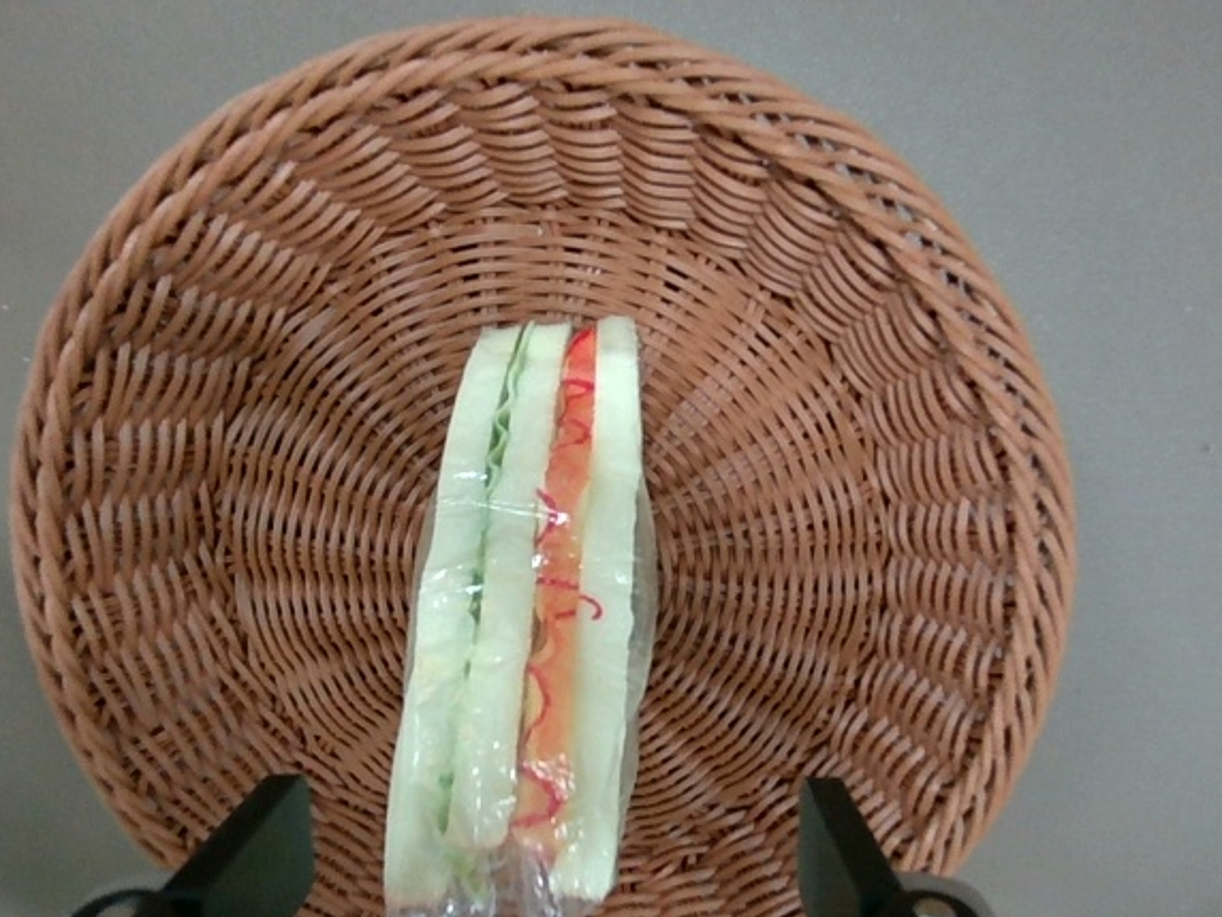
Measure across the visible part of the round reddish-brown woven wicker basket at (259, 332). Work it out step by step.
Real span ≈ 28.6 cm
Opposite edges: (13, 521), (1071, 521)
Apparent span = 1071 - 13 = 1058 px
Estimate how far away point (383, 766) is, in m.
0.29
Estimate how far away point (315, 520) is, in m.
0.27
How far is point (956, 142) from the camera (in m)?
0.25
